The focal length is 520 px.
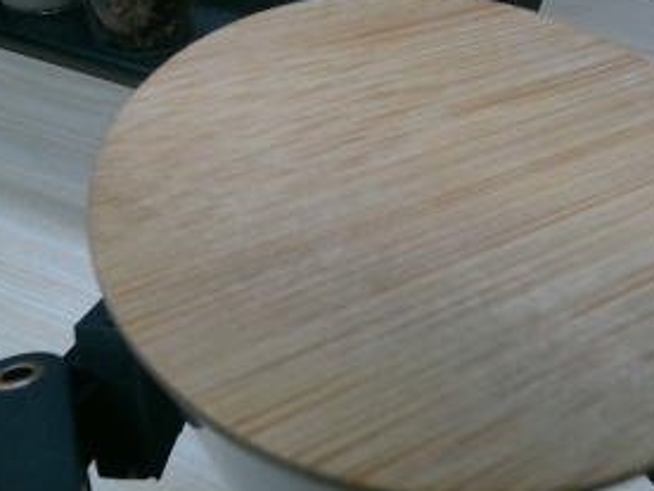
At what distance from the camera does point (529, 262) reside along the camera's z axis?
0.060 m

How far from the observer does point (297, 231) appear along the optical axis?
2.44 inches

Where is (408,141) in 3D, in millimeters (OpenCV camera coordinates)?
(11, -15, 72)

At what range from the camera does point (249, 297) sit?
0.057m

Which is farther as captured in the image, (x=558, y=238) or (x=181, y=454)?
(x=181, y=454)

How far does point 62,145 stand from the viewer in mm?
258

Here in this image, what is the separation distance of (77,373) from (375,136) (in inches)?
2.26

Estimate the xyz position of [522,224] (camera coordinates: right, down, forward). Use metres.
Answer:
(0.024, -0.003, 0.063)

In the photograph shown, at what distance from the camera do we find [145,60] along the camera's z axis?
0.290 m

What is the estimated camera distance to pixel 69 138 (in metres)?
0.261

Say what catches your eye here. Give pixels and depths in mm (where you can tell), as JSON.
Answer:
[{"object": "white jar", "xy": [309, 485]}, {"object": "round wooden lid", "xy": [439, 243], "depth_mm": 61}]

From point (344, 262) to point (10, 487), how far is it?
4.3cm

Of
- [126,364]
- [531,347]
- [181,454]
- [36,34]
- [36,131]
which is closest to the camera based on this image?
[531,347]

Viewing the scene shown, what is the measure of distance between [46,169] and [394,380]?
24.5cm

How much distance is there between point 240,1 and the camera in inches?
13.53

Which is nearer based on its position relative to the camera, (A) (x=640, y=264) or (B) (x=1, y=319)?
(A) (x=640, y=264)

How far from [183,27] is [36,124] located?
99 mm

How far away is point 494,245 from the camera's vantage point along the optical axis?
6.1cm
